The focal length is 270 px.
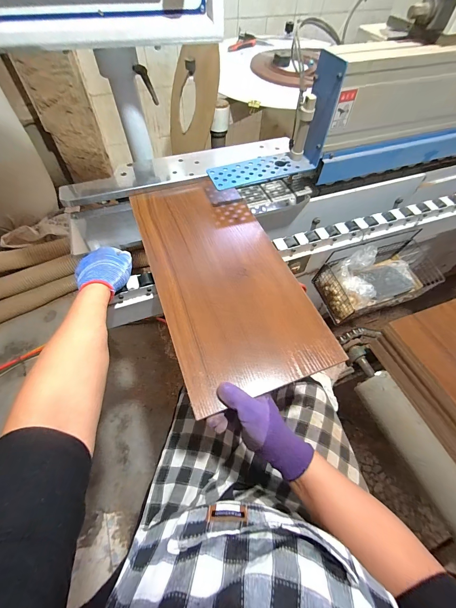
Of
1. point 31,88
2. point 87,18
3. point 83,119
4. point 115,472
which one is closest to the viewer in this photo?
point 87,18

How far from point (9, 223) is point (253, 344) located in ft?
5.828

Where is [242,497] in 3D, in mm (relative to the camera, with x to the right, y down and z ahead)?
(25, 331, 454)

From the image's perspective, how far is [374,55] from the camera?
0.500 m

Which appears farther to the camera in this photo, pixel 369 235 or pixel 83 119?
pixel 83 119

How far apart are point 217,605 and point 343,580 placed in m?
0.112

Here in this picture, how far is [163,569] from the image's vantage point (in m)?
0.230

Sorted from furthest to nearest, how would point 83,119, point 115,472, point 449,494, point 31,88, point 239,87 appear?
point 83,119, point 31,88, point 239,87, point 115,472, point 449,494

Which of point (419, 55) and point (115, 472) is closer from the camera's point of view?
point (419, 55)

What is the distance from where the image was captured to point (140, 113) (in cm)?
65.2

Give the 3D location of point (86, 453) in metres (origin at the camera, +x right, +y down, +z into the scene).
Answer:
(-0.156, 0.165, 0.292)

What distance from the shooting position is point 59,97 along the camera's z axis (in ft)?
4.845

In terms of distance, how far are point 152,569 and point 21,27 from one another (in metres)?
0.821

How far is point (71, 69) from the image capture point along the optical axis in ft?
4.626

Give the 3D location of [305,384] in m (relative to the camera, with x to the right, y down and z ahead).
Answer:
(0.174, 0.180, 0.593)

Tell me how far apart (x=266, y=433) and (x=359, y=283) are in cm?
42.9

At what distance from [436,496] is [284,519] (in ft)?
1.586

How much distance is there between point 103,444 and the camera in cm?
114.1

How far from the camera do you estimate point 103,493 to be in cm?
107.2

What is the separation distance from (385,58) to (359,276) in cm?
41.8

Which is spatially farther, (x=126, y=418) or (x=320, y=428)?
(x=126, y=418)

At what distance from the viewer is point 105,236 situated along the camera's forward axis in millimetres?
866

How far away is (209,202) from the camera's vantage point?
0.590m
